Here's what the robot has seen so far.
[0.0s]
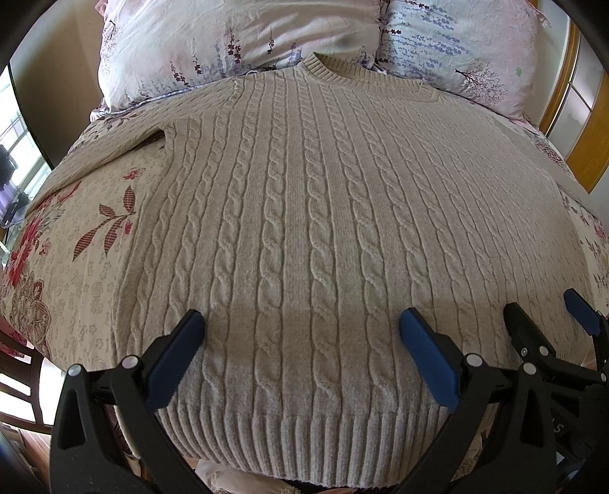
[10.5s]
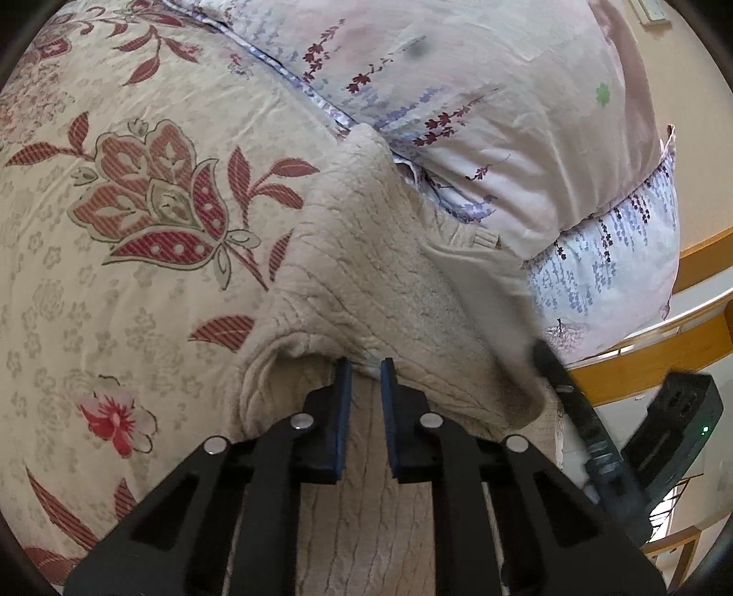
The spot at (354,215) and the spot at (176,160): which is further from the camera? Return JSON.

{"answer": "spot at (354,215)"}

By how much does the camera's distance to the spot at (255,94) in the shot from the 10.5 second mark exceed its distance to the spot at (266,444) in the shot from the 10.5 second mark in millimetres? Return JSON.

{"answer_mm": 70}

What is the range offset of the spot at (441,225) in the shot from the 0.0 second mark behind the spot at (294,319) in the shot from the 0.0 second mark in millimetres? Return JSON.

{"answer_mm": 29}

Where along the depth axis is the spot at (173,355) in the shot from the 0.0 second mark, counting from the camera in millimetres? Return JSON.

{"answer_mm": 74}

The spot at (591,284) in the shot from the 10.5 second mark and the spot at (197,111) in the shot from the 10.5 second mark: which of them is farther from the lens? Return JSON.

{"answer": "spot at (591,284) in the shot from the 10.5 second mark"}

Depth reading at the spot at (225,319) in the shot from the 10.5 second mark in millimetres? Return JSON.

{"answer_mm": 94}

